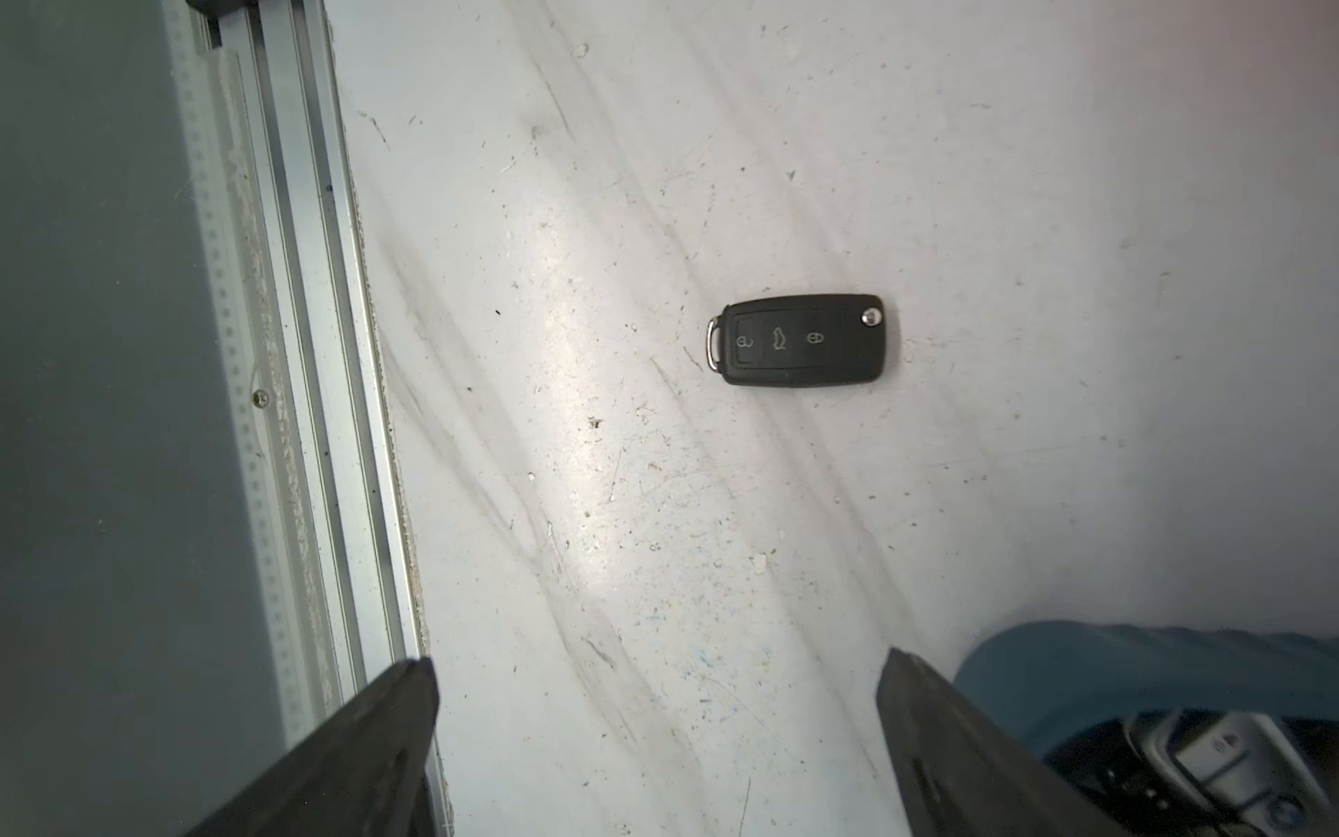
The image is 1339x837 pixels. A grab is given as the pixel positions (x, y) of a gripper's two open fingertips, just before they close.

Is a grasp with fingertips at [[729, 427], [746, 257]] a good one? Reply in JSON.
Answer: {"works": true}

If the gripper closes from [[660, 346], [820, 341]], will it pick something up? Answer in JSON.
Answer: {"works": false, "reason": "finger_hits_object"}

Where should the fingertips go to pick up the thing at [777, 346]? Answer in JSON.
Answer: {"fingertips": [[788, 413], [790, 273]]}

